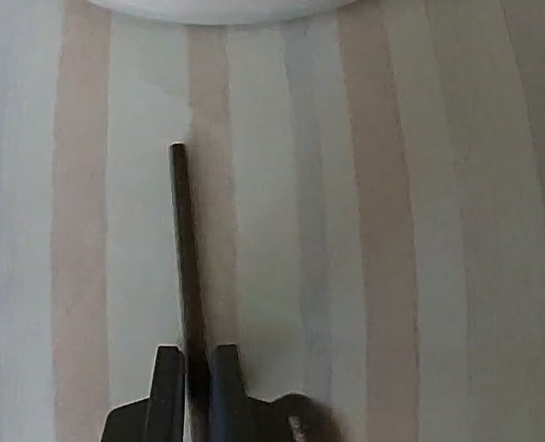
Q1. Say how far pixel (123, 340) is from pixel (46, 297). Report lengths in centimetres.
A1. 2.3

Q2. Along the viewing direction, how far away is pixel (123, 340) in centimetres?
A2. 11.9

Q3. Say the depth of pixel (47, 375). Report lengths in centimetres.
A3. 11.6

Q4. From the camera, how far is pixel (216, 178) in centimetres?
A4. 12.7

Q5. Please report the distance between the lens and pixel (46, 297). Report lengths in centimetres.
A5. 11.9

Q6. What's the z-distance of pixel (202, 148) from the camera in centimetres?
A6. 12.8

